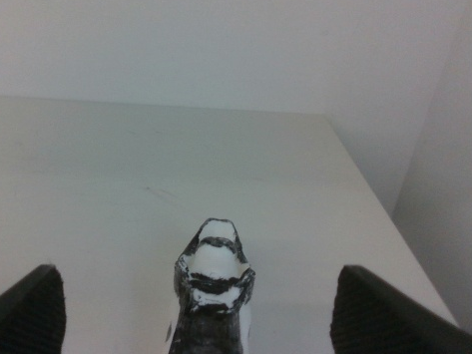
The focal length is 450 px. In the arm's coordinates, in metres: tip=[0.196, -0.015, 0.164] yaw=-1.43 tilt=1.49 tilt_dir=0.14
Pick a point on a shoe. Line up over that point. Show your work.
Shoe: pixel (215, 282)
Going straight down, the gripper lands: below the picture
Offset right in the picture ≈ 0.015 m
Offset up in the picture ≈ 0.103 m
Picture right, in the arm's axes = (cos(yaw), sin(yaw)) = (cos(-1.43), sin(-1.43)) = (0.140, -0.990)
Picture up, in the arm's axes = (-sin(yaw), cos(yaw)) = (0.990, 0.140)
Move = offset right × picture right + offset up × picture up = 0.015 × (0.140, -0.990) + 0.103 × (0.990, 0.140) = (0.104, 0.000) m
New position = tip + move = (0.196, -0.015) + (0.104, 0.000) = (0.300, -0.015) m
Distance to move = √(0.104² + 0.000²) = 0.104 m
Lined up already (within 0.02 m)? 0.104 ≥ 0.02, so no
